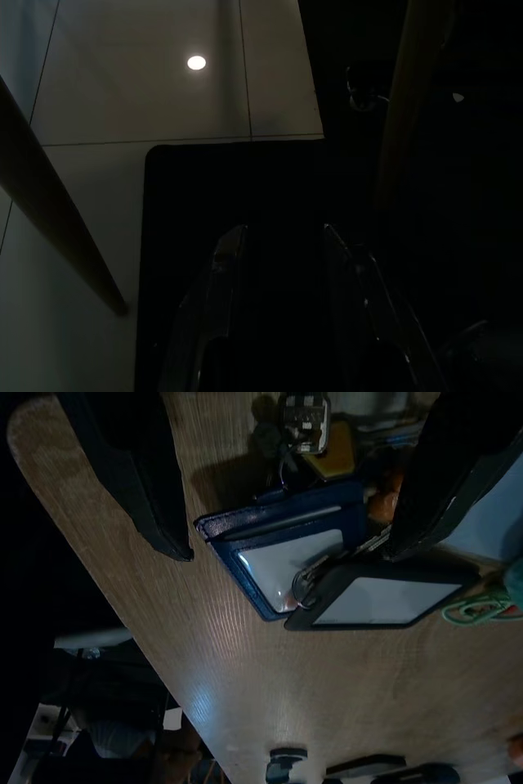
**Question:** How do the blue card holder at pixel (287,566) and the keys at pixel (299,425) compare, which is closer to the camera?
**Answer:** the keys

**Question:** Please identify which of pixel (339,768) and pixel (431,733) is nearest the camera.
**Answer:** pixel (431,733)

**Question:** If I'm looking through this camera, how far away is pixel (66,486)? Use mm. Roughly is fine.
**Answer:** 133 mm

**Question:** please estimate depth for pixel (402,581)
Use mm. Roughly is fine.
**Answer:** 165 mm

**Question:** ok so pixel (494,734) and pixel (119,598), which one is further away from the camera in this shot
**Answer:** pixel (494,734)

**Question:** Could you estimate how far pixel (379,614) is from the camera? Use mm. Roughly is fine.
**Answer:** 194 mm

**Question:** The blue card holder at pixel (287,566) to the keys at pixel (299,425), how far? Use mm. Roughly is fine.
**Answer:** 62 mm

